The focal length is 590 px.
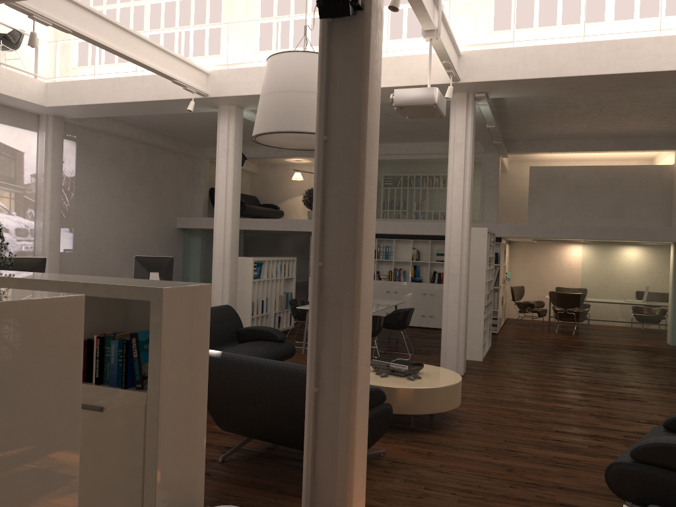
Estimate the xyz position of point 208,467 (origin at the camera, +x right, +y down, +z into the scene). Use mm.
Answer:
(-1258, 2089, 5708)

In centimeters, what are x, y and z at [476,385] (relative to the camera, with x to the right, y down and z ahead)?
(229, 218, 969)

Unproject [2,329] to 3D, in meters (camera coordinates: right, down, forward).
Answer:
(-1.41, 0.32, 2.47)

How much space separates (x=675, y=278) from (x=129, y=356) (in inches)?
569

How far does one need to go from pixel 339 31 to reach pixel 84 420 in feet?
10.6

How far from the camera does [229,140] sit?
11923mm

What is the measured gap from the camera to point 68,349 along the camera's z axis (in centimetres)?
282

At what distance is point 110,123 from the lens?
1529 cm

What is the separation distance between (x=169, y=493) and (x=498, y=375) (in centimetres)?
792

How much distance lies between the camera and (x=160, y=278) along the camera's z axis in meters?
13.8

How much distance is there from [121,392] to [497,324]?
1382 cm

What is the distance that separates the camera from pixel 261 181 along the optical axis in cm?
2316

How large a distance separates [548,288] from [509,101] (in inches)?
368

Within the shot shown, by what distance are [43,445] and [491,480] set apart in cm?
429

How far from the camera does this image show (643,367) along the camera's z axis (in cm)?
1184

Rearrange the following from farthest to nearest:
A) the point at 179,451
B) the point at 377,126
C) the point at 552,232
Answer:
the point at 552,232 → the point at 377,126 → the point at 179,451

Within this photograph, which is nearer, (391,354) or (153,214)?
(391,354)

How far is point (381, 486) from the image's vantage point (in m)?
5.42

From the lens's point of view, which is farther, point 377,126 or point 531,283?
point 531,283

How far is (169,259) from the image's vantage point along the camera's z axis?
45.5 ft

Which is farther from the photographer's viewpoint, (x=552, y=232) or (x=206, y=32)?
(x=552, y=232)

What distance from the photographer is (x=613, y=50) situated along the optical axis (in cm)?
888

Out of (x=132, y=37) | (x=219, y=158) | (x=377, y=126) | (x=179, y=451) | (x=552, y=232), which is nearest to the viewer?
(x=179, y=451)
